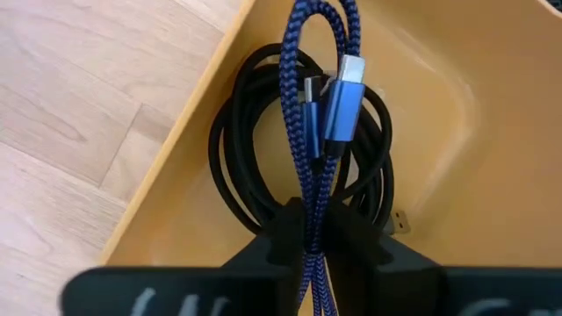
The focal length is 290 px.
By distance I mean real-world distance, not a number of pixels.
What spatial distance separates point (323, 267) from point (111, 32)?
126mm

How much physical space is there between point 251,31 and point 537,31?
10.3 cm

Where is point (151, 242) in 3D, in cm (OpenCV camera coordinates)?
(-6.2, 4.0, 13.4)

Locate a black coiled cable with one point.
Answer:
[237,167]

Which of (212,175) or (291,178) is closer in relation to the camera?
(212,175)

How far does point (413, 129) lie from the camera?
0.14 m

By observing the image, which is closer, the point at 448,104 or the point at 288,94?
the point at 288,94

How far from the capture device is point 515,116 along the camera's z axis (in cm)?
11.7

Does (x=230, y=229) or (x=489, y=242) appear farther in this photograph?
(x=230, y=229)

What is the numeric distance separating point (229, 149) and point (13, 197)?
4.05 inches

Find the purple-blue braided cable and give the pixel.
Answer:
(317, 79)

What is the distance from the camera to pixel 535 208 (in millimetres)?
103

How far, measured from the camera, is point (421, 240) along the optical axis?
0.14m

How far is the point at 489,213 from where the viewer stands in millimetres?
117

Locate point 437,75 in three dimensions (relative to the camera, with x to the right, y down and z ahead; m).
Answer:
(0.072, -0.039, 0.130)

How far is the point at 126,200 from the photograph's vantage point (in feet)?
0.44

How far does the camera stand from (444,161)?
13.9 cm

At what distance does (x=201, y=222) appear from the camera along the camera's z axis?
13.8 centimetres

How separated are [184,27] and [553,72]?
0.468 feet
